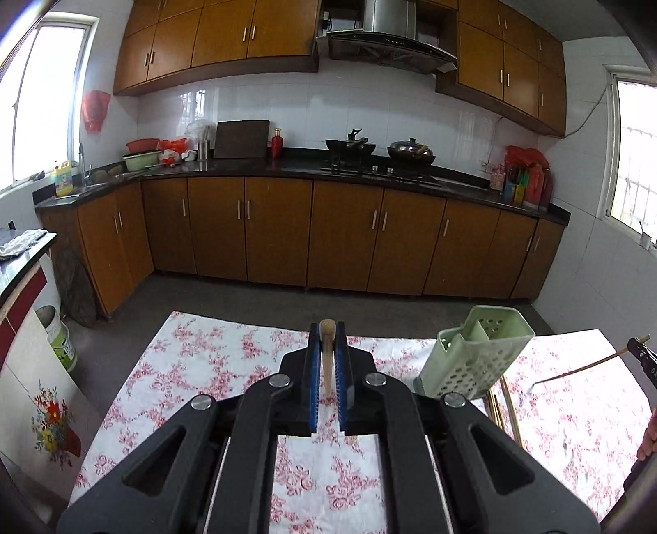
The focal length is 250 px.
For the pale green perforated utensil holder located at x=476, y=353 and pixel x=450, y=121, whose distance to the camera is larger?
pixel x=450, y=121
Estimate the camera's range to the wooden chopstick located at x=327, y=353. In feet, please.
about 0.4 ft
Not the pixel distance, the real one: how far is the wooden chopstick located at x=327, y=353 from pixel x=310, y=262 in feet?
about 4.7 ft
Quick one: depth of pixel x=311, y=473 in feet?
about 0.7 ft
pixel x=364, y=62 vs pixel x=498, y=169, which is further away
pixel x=498, y=169
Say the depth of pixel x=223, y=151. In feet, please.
about 5.5 ft
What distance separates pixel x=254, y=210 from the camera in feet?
about 4.5 ft
